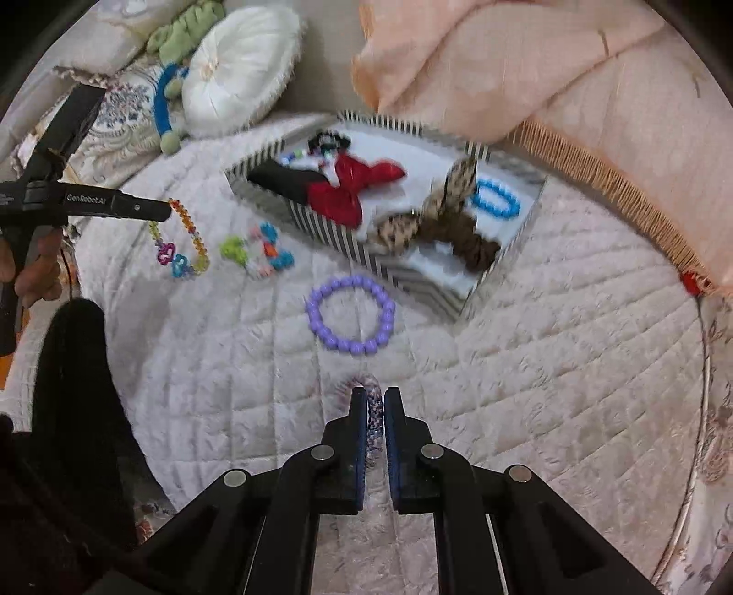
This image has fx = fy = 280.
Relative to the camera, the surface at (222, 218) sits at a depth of 29.6 cm.
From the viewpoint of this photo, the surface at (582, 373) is 17.7 cm away.
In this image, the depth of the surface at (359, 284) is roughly 22.3 cm.
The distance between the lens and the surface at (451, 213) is 23.8 cm.
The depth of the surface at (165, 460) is 15.9 cm.
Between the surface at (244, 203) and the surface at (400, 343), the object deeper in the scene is the surface at (244, 203).
